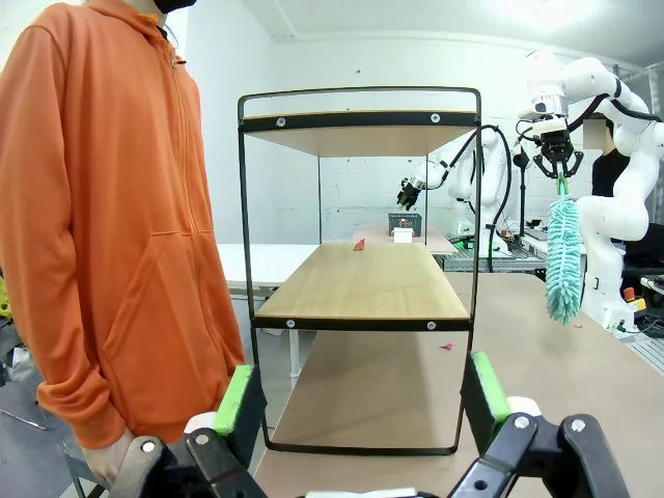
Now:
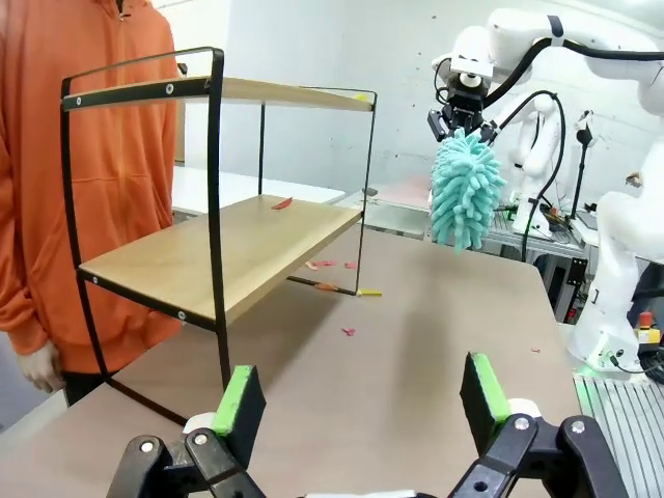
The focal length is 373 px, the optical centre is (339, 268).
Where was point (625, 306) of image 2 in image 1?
[618, 284]
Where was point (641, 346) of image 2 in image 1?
[635, 313]
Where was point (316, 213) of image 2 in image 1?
[399, 247]
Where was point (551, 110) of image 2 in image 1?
[494, 142]
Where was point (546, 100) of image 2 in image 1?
[489, 133]
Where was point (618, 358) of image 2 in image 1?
[623, 326]
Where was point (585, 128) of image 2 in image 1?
[520, 152]
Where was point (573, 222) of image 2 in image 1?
[524, 239]
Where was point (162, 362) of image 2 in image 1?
[313, 409]
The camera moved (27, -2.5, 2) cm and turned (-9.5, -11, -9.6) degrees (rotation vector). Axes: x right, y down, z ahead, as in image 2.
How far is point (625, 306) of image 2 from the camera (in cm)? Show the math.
Same point in image 1: (618, 284)
Lens distortion: too large to triangulate
Depth by eye ≈ 65.7 cm
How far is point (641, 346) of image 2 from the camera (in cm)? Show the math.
Same point in image 1: (635, 313)
Lens distortion: too large to triangulate
Depth by eye ≈ 71.1 cm
